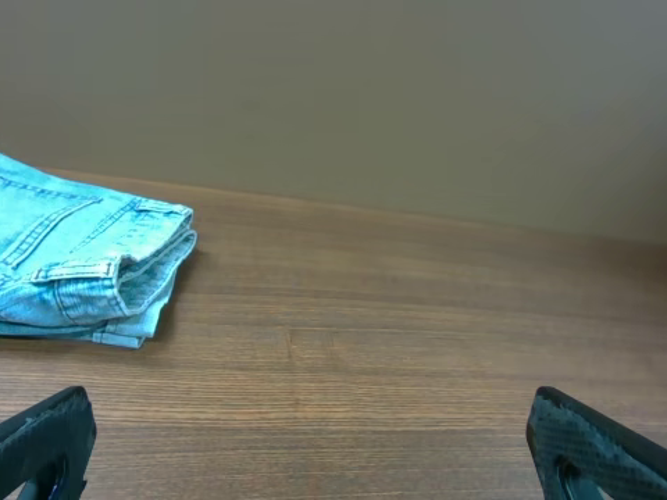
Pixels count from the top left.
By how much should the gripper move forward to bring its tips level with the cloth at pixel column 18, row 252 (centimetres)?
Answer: 24
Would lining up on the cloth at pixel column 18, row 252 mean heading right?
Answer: no
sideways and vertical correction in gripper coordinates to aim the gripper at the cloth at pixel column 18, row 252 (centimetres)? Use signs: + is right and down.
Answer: -23, 8
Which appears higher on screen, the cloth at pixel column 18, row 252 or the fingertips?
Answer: the cloth at pixel column 18, row 252
